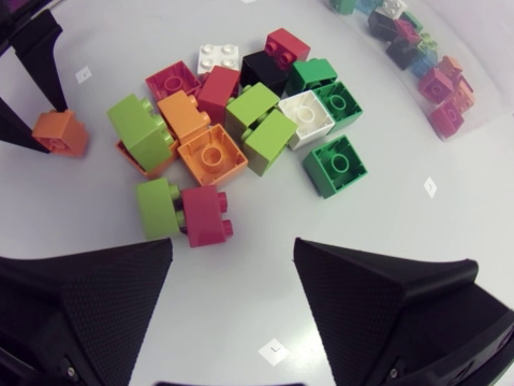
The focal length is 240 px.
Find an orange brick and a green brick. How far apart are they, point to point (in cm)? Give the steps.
Orange brick: at (214, 157), depth ≈ 15.8 cm
Green brick: at (333, 165), depth ≈ 15.0 cm
Offset across the image ≈ 7.8 cm
Depth offset = 15.8 - 15.0 = 0.8 cm
Straight-line distance = √(offset across the image² + depth offset²) = √(7.8² + 0.8²) = 7.8 cm
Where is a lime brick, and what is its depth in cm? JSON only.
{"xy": [158, 194], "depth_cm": 12.9}
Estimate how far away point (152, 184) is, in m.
0.130
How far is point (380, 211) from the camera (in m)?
0.166
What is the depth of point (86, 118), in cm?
17.3
